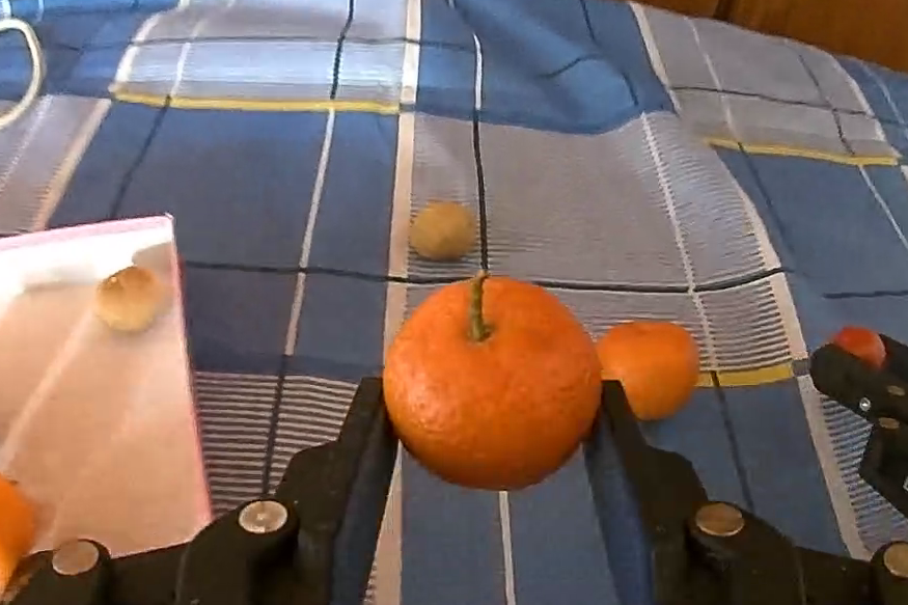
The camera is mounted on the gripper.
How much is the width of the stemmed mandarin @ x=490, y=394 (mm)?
36mm.
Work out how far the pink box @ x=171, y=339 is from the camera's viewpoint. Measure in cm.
21.7cm.
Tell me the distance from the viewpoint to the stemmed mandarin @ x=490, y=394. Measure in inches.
3.8in.
